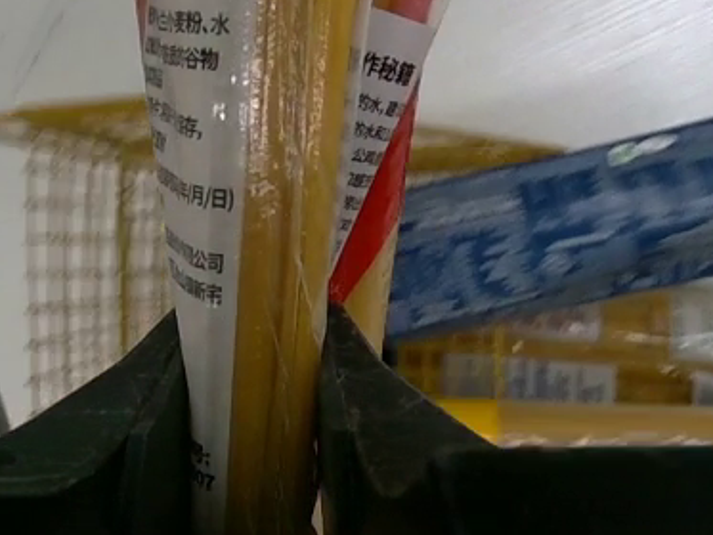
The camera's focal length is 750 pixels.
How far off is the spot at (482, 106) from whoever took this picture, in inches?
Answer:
Relative to the camera, the spot at (482, 106) sits at a depth of 17.5 in.
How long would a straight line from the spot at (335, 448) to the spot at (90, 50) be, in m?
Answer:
A string stretched from the spot at (335, 448) to the spot at (90, 50) would measure 0.490 m.
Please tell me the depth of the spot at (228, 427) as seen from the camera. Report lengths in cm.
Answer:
The spot at (228, 427) sits 10.3 cm from the camera.
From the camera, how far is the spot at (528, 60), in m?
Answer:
The spot at (528, 60) is at a depth of 0.438 m.
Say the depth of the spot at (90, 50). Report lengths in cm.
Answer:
The spot at (90, 50) has a depth from the camera of 50.3 cm.
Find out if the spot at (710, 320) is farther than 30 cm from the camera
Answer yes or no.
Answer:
yes
